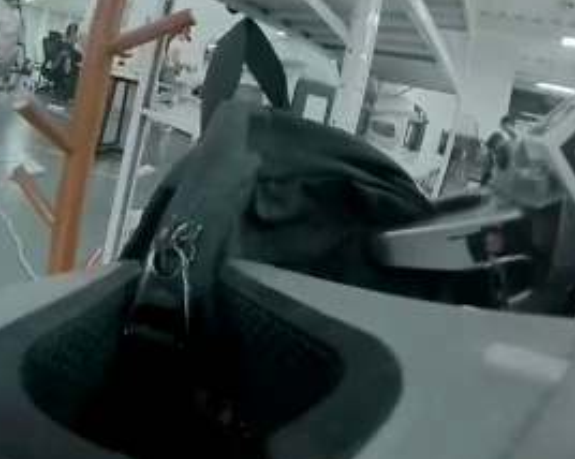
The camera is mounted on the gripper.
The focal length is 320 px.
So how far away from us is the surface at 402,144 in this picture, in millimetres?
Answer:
1526 millimetres
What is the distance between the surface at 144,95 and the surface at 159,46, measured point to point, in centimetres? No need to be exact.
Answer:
15 centimetres
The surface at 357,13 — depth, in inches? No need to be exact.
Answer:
19 inches
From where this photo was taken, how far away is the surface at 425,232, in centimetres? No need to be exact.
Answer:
21 centimetres
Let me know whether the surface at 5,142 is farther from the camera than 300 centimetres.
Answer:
no
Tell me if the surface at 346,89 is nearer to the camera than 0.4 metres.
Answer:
no
